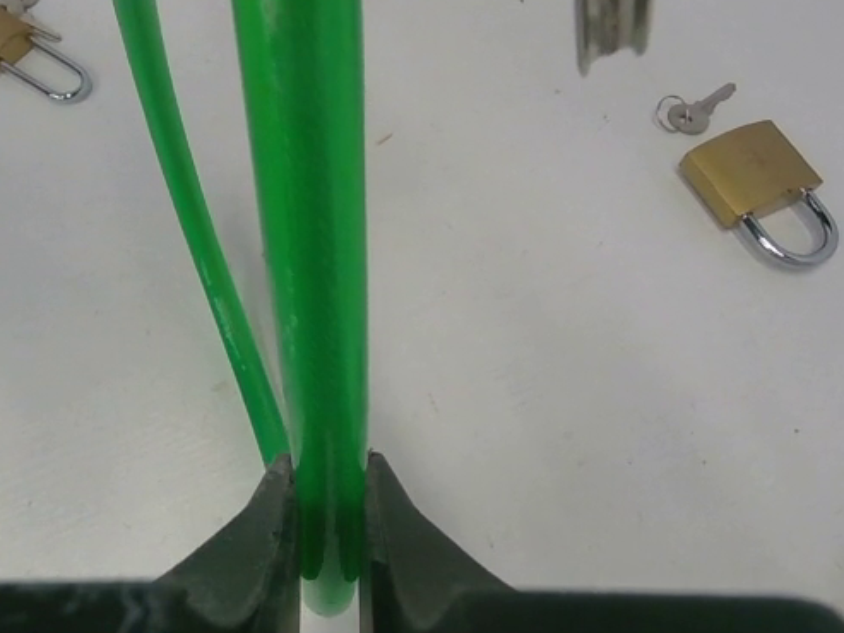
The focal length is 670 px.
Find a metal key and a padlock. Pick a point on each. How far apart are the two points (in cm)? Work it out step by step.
Metal key: pixel (689, 118), depth ≈ 32.4 cm
Padlock: pixel (745, 171), depth ≈ 29.5 cm
Gap across the image ≈ 3.7 cm
Depth gap = 32.4 − 29.5 = 2.9 cm
Straight-line distance = √(gap across the image² + depth gap²) = √(3.7² + 2.9²) = 4.7 cm
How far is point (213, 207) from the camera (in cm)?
30.8
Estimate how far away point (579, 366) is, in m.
0.28
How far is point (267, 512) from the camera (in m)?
0.11
